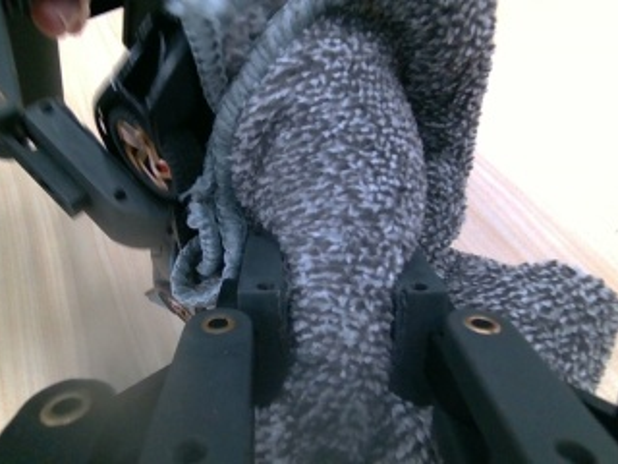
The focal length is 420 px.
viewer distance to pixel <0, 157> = 10.3 cm
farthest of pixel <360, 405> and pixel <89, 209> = pixel <89, 209>
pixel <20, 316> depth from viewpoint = 23.4 cm
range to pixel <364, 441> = 6.9 cm
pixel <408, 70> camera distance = 9.2 cm
